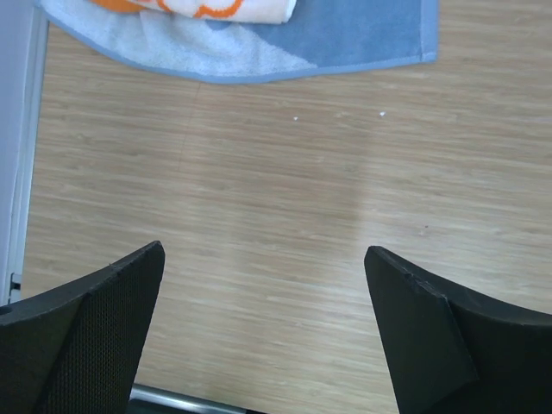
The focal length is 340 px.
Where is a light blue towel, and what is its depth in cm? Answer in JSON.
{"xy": [330, 36], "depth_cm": 32.0}
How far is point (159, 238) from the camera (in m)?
0.35
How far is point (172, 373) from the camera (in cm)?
35.4
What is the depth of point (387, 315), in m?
0.12
